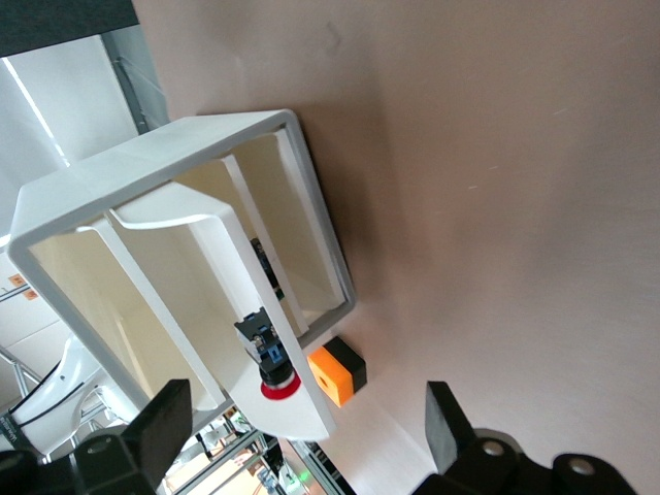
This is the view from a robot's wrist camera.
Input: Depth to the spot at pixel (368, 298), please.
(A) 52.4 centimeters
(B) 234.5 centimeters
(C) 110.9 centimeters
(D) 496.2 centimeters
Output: A
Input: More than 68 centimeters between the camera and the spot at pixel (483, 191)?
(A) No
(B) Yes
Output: A
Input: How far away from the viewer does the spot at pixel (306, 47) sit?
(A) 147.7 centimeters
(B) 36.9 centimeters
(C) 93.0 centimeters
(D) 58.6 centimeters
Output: B
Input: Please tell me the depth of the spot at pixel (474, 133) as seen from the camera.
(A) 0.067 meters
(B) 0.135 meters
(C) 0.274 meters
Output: C
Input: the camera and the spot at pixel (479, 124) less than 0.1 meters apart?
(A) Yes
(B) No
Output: B
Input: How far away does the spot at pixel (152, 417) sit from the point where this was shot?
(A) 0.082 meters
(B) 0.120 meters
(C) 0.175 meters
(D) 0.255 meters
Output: B
